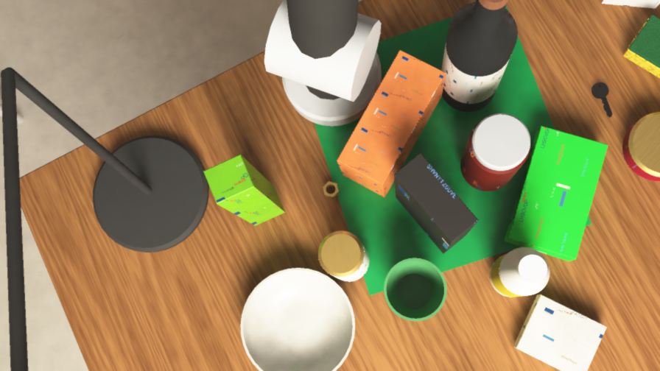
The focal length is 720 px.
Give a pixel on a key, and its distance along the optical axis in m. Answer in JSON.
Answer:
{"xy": [602, 95], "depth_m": 0.957}

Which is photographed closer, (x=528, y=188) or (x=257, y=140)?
(x=528, y=188)

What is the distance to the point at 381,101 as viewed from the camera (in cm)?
88.4

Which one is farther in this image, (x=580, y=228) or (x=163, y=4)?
(x=163, y=4)

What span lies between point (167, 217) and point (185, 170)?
68 mm

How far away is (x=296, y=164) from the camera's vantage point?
98.6 centimetres

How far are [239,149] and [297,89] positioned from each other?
0.117 meters

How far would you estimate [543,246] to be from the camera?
89.3 cm

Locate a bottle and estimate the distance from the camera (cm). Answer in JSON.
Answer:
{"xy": [520, 272], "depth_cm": 77.5}

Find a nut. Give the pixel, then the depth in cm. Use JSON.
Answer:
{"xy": [333, 194], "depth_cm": 96.1}

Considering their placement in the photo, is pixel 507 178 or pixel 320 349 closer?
pixel 507 178

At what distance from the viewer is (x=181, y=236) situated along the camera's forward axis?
96.8 centimetres

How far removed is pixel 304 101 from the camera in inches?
37.82

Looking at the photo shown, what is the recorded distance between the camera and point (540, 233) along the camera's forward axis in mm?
896

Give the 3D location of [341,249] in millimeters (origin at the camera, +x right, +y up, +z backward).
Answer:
(13, -73, -823)

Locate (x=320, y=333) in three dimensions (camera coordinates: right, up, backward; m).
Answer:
(-0.012, -0.193, -0.940)

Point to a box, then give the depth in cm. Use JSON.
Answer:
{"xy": [559, 336], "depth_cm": 88.7}

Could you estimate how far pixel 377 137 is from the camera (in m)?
0.877

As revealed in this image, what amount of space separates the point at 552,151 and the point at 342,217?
0.282 metres

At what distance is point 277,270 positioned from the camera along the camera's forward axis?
964 mm

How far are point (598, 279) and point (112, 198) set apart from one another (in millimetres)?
650
